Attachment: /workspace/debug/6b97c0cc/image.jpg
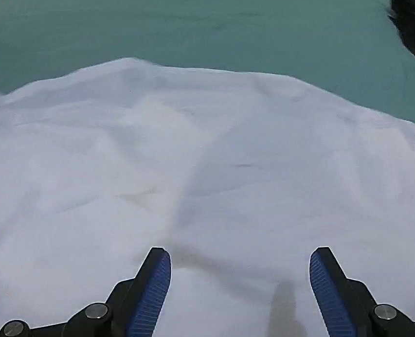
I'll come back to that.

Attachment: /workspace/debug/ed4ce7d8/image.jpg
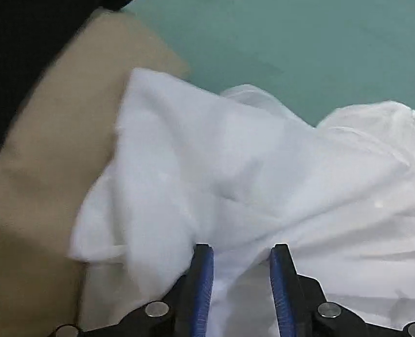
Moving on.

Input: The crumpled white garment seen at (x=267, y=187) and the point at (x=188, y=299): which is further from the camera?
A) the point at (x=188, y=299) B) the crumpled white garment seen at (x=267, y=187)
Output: B
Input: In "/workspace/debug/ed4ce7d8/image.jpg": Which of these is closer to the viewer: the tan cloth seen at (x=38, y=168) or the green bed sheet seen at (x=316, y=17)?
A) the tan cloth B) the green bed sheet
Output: A
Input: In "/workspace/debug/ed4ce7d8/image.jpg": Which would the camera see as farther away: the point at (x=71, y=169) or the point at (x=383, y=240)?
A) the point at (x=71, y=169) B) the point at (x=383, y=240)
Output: B
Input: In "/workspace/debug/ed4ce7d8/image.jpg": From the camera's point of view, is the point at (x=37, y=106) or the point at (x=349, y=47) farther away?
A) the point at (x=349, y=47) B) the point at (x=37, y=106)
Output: A
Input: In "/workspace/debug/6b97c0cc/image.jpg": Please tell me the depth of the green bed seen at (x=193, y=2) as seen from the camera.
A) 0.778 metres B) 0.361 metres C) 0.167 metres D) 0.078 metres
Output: B
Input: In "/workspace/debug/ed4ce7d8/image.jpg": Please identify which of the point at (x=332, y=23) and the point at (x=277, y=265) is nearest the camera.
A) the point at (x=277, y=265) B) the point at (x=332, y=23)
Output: A
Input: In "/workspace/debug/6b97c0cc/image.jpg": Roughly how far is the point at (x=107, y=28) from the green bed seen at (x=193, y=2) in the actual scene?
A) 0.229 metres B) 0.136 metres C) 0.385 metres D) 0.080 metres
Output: B
